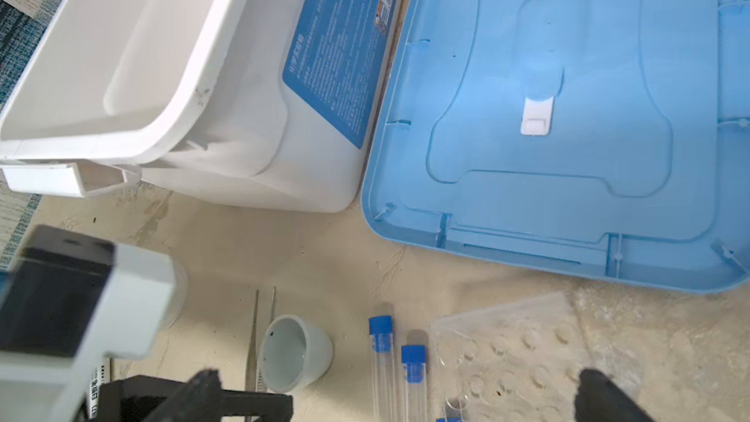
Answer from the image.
Is 'go left' good advice for getting the gripper to the blue lid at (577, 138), judging by the camera view?
No
Turning the picture 90 degrees clockwise into portrait, which half would hold the blue lid, the top or bottom?
Bottom
Starting at the middle of the photo, does the path to the white bin at (173, 39) head away from or towards the left border?
Towards
